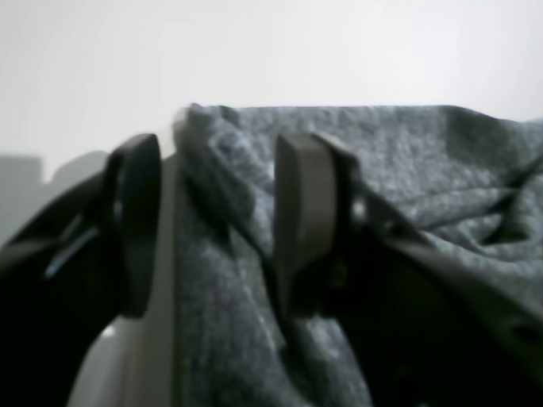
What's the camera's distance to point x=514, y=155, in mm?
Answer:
205 millimetres.
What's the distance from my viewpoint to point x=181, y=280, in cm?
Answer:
14.7 centimetres.
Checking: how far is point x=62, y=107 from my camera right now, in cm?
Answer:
15.4 centimetres.
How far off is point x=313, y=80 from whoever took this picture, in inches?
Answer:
7.5 inches.
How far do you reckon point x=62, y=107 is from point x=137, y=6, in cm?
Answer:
5.4 centimetres.
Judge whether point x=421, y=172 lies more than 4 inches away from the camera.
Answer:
Yes.
